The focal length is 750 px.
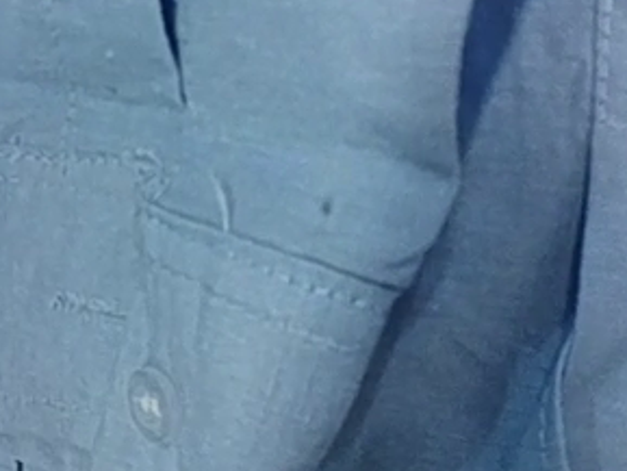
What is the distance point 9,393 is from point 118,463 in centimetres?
2.4

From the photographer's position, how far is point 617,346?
95 millimetres

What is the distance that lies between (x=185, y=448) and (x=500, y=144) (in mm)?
61

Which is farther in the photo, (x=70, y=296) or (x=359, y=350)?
(x=70, y=296)

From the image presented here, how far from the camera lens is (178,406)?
105mm

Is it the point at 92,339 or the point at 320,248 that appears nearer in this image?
the point at 320,248

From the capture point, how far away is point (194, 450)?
0.327 feet

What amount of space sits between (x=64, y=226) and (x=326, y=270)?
0.048m

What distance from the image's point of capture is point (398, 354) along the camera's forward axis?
10.5cm

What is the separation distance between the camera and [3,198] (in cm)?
12.0

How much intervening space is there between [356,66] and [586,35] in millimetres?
34

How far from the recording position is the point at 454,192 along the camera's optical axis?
100mm

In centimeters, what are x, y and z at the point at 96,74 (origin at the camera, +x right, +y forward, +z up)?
(-3.4, 11.2, 2.5)

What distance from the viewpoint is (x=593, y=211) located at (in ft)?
0.319

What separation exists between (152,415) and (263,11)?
62 millimetres

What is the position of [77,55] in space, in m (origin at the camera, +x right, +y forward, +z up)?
(-0.037, 0.112, 0.028)

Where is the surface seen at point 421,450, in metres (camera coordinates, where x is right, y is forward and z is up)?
(0.016, 0.103, -0.030)

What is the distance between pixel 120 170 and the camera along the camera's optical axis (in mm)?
112

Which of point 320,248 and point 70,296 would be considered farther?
point 70,296

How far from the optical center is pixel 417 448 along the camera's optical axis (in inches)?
4.07
